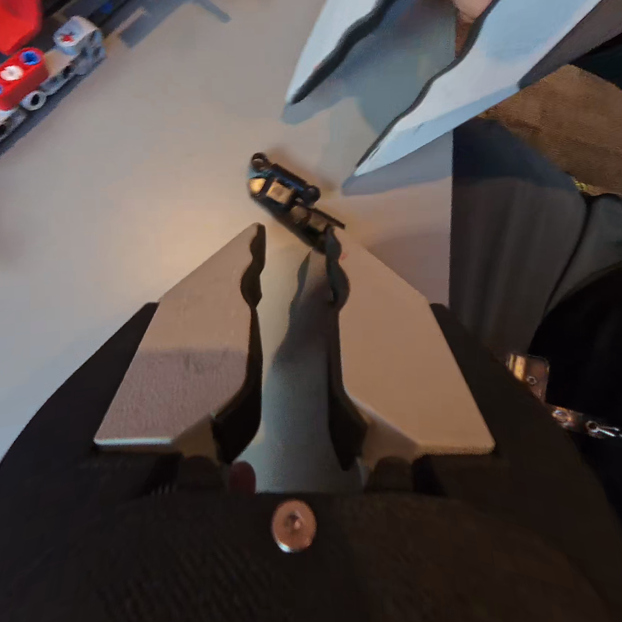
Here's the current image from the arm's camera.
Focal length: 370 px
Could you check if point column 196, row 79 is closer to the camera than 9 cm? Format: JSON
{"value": false}
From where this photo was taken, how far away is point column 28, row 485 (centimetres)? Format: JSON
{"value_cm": 6.0}
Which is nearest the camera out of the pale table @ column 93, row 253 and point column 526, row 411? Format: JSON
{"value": "point column 526, row 411"}
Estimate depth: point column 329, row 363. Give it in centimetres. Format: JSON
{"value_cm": 16.6}
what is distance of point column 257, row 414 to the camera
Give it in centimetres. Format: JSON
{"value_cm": 8.1}
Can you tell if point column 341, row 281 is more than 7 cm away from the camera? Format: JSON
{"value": true}
